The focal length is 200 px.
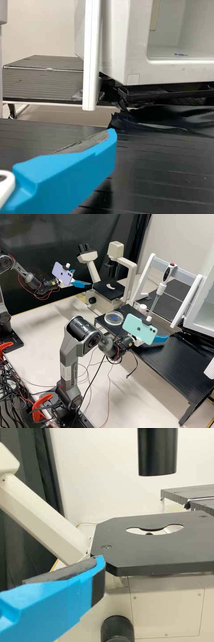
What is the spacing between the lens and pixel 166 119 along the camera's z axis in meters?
0.308

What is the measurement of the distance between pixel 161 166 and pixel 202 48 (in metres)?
0.420

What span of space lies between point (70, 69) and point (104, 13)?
32.6cm

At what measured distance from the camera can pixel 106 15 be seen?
296 mm

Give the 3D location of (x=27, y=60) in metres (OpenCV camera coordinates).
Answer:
(-0.270, -0.158, 0.695)

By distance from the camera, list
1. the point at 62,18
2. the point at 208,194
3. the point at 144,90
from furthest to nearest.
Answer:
the point at 62,18 > the point at 144,90 > the point at 208,194

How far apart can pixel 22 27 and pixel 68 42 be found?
24.3 cm

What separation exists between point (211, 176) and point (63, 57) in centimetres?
70.8

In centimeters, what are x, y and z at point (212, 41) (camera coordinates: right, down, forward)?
(25.5, -15.9, 48.2)

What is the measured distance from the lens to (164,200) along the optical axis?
161 millimetres

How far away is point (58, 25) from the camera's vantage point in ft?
3.382

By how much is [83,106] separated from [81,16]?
0.800 feet

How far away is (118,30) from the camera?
0.903 feet

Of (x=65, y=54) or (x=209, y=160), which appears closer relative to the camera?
(x=209, y=160)

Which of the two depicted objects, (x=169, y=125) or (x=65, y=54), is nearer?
(x=169, y=125)

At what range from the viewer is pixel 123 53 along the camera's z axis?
275 mm

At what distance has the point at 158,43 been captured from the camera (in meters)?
0.591

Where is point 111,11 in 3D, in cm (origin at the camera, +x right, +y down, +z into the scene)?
(0.7, -13.3, 28.2)

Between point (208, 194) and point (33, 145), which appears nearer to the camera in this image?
point (208, 194)

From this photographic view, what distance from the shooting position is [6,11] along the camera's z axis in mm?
277

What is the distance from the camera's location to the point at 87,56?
0.887 ft

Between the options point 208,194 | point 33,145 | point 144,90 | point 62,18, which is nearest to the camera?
point 208,194
